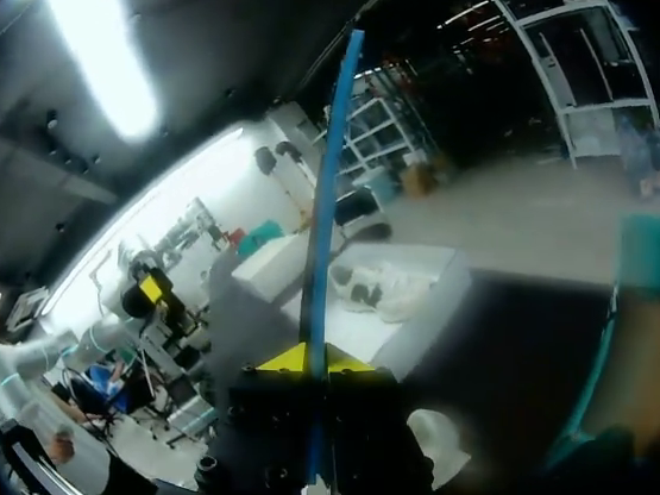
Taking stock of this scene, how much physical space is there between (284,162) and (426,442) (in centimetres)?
482.1

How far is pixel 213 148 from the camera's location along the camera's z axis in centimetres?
398.4

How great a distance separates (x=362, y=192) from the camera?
1564 mm

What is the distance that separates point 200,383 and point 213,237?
1.234 m

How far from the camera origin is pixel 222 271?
2.402 m

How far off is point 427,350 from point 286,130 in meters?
4.965

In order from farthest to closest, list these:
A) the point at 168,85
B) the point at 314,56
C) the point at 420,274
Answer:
the point at 314,56
the point at 168,85
the point at 420,274

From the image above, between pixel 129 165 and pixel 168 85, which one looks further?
pixel 129 165

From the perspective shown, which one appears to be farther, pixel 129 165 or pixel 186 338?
pixel 129 165

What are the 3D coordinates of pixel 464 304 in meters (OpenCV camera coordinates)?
(0.265, 0.109, 0.435)

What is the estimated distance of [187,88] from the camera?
9.321 ft

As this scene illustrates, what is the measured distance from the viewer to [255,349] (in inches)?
29.56

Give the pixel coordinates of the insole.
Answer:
(331, 190)

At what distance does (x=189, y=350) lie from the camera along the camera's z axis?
1961mm

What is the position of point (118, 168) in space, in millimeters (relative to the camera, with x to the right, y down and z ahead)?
(-3727, -1433, 3109)

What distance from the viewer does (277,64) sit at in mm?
3418

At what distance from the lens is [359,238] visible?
5.249 feet

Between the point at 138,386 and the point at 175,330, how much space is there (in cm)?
156.4
